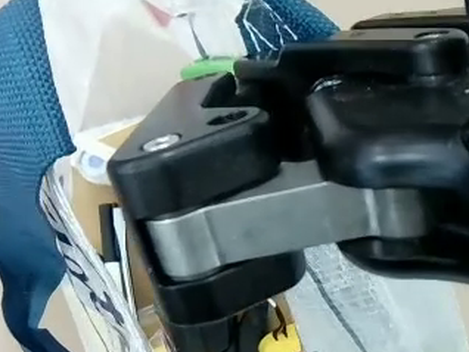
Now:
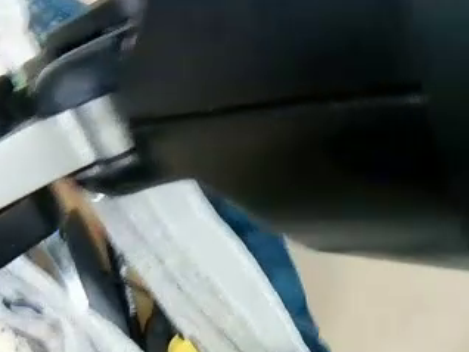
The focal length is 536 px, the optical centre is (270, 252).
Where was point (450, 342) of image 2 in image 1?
out of view
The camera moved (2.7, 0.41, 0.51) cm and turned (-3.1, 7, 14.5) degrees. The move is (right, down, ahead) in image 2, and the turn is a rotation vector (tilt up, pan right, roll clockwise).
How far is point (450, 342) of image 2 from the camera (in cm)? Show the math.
Match in image 1: out of view, so can't triangulate
Estimated depth ≈ 48.5 cm
